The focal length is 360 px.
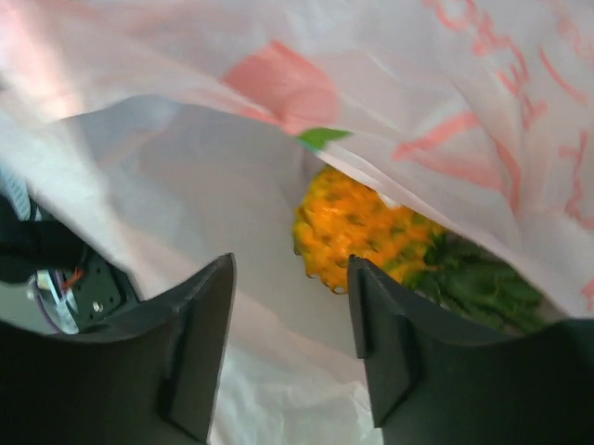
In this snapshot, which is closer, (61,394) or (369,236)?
(61,394)

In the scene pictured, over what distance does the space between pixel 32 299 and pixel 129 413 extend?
0.536 metres

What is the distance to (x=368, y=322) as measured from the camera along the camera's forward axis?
0.115 meters

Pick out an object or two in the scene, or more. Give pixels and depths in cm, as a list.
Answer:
- pineapple [357,236]: 22.5 cm

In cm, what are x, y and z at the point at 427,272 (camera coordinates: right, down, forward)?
(8.3, 3.2, 23.3)

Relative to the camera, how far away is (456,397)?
0.198ft

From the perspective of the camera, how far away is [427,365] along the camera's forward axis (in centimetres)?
7.0

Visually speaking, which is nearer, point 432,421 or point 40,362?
point 40,362

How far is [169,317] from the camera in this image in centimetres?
8.0

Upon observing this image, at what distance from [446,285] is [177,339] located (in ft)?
0.648

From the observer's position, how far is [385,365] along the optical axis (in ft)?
0.320

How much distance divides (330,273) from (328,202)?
0.162 feet

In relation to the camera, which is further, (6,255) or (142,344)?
(6,255)

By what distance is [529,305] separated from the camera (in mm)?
221

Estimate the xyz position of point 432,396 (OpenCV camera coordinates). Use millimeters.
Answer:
(26, 34, 69)

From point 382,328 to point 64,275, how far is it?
474mm

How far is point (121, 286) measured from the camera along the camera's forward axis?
42.8 centimetres

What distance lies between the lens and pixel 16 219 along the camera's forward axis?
0.361m
